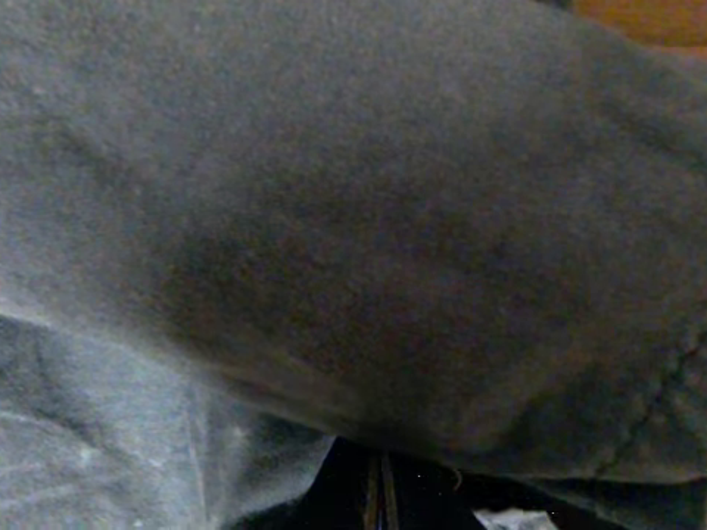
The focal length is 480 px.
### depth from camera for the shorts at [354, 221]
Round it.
8 centimetres.

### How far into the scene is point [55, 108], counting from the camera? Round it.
9 centimetres.

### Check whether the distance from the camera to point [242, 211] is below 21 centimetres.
Yes.

